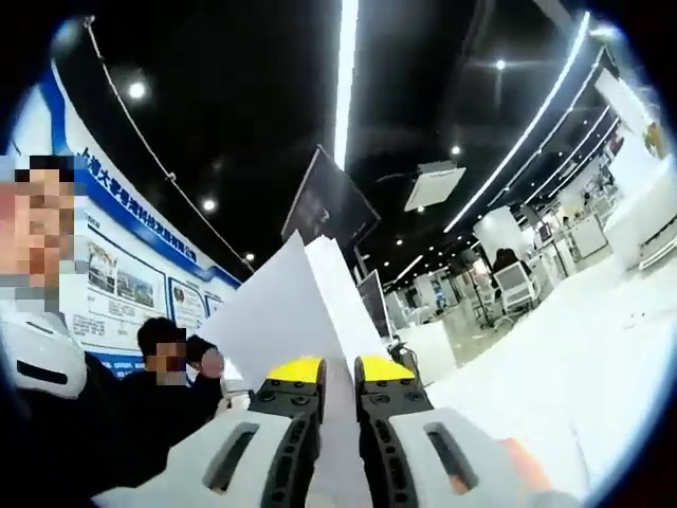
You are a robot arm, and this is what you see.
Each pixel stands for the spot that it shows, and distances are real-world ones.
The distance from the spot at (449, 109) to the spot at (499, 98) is 0.98m.
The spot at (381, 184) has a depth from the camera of 3.16m.
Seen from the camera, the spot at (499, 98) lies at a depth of 1.90m.
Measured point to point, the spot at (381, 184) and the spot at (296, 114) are 1.72m apart.
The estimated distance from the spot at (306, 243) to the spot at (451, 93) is 2.54m.
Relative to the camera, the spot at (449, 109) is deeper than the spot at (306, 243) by 1.09m.
